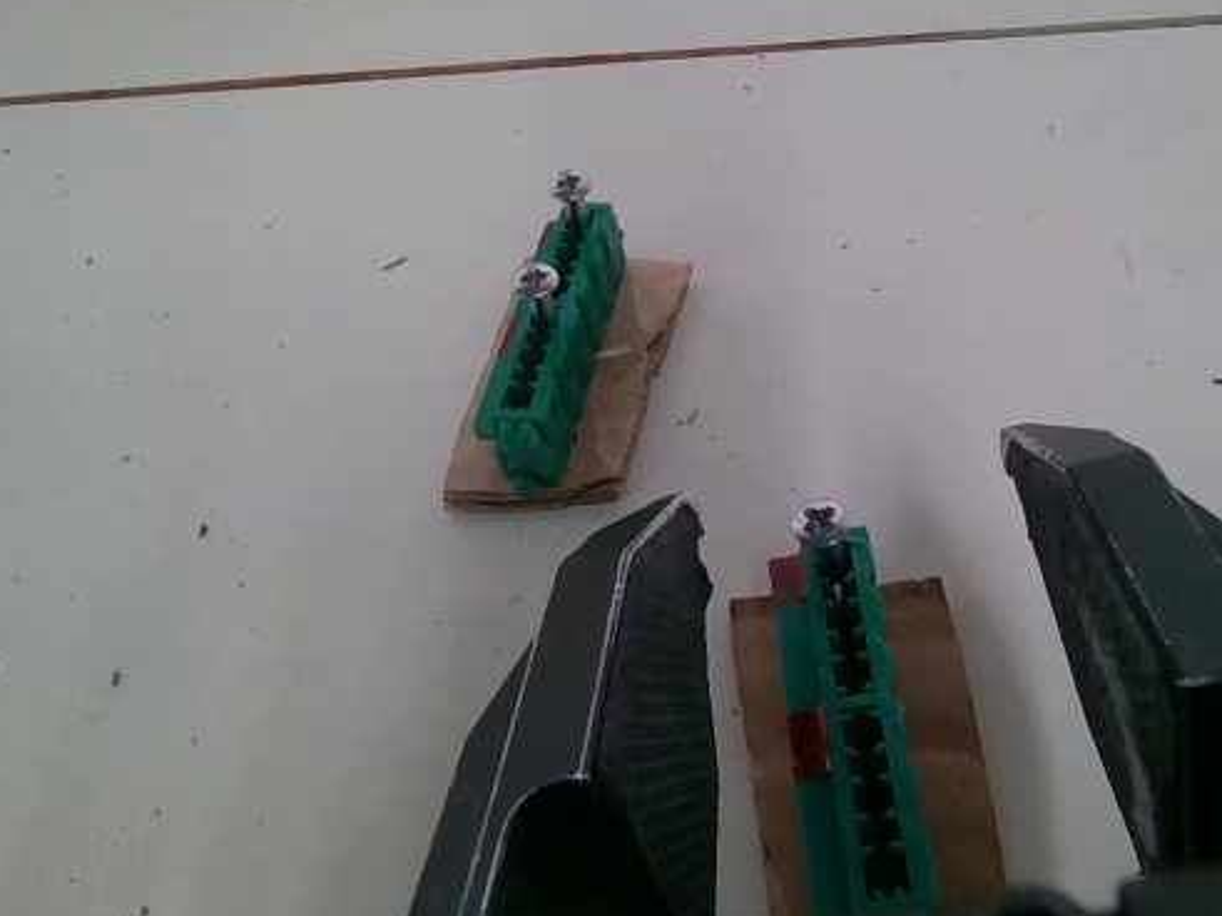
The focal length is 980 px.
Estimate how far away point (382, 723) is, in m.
0.111
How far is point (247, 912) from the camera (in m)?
0.101
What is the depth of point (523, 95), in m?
0.175
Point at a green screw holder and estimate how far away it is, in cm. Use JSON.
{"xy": [533, 399], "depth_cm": 12.3}
